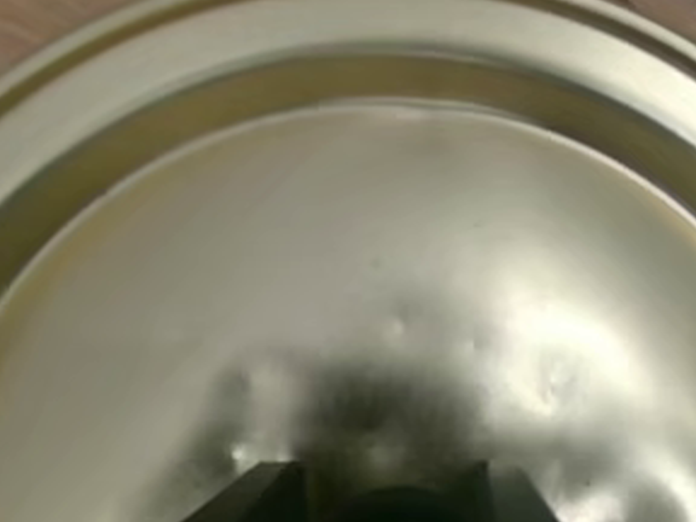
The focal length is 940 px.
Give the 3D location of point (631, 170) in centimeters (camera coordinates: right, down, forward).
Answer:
(4.3, -1.4, 13.8)

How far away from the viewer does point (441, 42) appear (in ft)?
0.444

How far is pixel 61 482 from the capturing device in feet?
0.492

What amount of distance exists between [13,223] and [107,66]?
0.088 ft

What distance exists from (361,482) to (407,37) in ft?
0.219

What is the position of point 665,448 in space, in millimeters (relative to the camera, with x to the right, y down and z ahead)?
(49, 29, 139)

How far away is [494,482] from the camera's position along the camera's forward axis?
4.91 inches

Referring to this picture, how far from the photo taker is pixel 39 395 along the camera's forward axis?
150mm

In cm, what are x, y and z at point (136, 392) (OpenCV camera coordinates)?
(-3.1, 2.0, 14.9)

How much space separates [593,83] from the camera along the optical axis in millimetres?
133

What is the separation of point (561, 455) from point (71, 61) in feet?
0.302

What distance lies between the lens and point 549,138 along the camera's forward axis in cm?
14.0

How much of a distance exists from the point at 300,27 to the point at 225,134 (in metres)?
0.020

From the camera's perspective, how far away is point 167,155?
14.7 cm

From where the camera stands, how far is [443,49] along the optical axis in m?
0.136

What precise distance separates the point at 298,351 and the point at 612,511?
0.177 ft

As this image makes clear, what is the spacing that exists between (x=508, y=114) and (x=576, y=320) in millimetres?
33

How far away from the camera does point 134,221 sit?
14.8 centimetres
